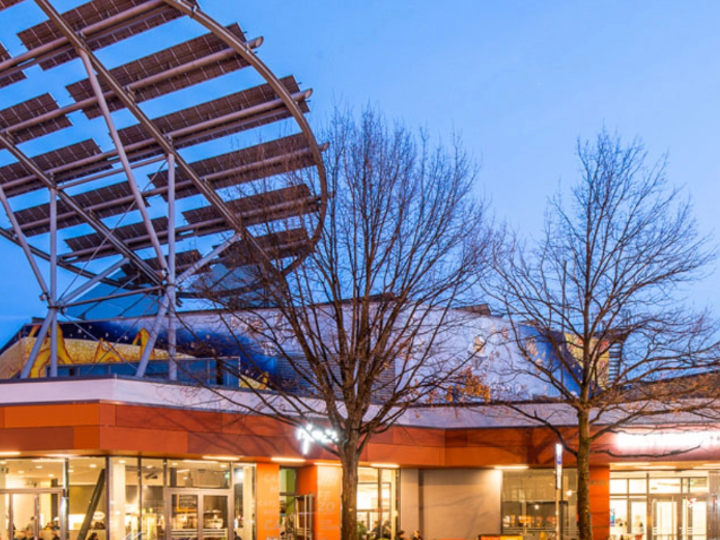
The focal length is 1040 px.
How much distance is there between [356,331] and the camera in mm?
27389

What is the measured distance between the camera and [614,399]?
1165 inches

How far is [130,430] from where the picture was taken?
2663 cm

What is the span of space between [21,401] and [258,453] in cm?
689

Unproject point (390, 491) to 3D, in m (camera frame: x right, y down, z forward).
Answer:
(1.05, 7.63, 36.07)

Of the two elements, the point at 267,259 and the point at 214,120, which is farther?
the point at 214,120

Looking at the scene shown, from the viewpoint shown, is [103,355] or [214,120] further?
[103,355]

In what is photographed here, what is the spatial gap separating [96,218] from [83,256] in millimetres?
2852

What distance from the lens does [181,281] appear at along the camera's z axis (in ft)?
113

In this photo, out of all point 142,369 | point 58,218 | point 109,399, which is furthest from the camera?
point 58,218

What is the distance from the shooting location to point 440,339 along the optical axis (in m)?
39.0

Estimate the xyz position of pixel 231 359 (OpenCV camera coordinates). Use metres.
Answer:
(-4.46, 3.09, 35.89)

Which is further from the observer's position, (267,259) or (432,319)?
(432,319)

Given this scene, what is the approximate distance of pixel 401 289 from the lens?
2758cm

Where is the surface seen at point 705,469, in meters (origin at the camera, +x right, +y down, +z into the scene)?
(12.18, 7.03, 37.24)

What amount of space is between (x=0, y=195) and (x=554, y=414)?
65.9 feet

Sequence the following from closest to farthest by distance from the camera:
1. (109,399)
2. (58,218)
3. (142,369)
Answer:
(109,399) → (142,369) → (58,218)

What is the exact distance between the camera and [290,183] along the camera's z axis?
27822 mm

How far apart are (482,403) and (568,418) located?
10.3ft

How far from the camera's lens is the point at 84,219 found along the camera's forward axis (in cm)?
3768

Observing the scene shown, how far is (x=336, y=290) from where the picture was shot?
27.3 m

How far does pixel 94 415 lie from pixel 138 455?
260 cm

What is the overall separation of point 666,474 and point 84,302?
21481mm
